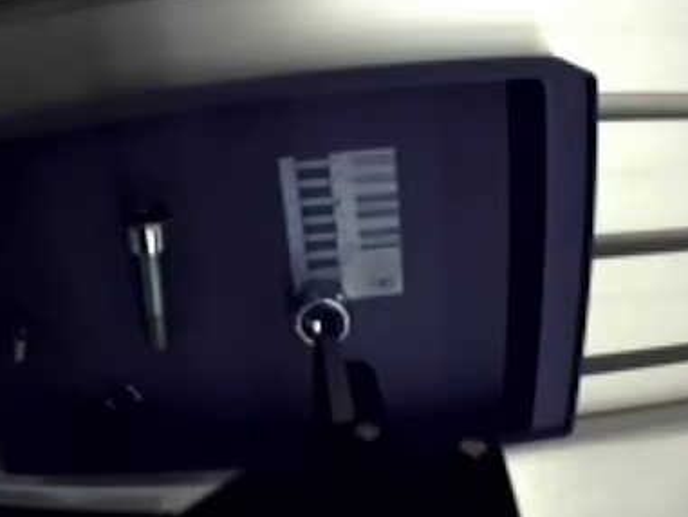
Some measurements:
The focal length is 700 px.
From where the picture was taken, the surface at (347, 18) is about 20.0 cm away.
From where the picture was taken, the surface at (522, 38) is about 20.4 cm away.
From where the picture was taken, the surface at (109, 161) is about 20.8 cm away.
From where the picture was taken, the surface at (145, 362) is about 23.8 cm away.
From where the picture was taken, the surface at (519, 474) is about 26.2 cm away.
